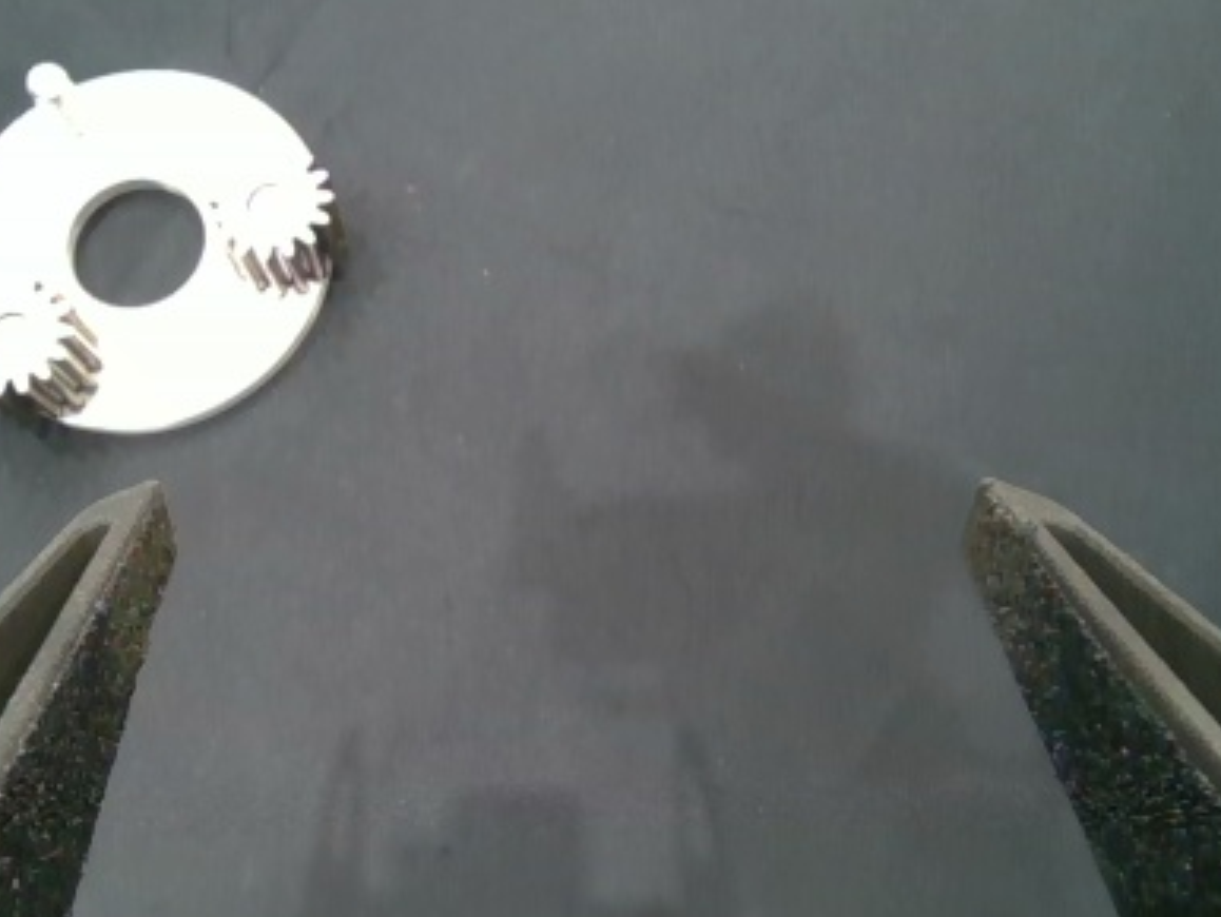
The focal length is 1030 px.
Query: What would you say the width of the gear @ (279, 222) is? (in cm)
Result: 3.7 centimetres
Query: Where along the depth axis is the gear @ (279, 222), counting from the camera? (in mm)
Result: 343 millimetres
